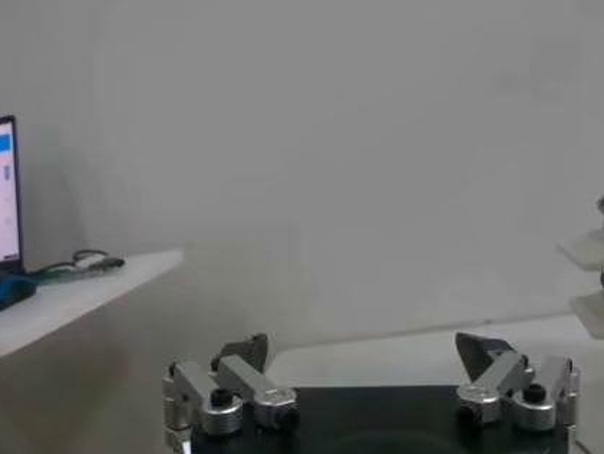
Checking: how far is pixel [271, 209] from my camera right now (centimeters)? No need to be exact.
=> 77
Using depth, how far is pixel [151, 151] from pixel [178, 342] (centimeters)? No need to be exact.
=> 33
I need the actual distance from pixel [53, 341] to pixel [598, 15], not the on-screen one. (in centimeters) No need to be exact.
=> 105
From where the camera stands, is pixel [571, 247] or pixel [151, 151] closer?
=> pixel [571, 247]
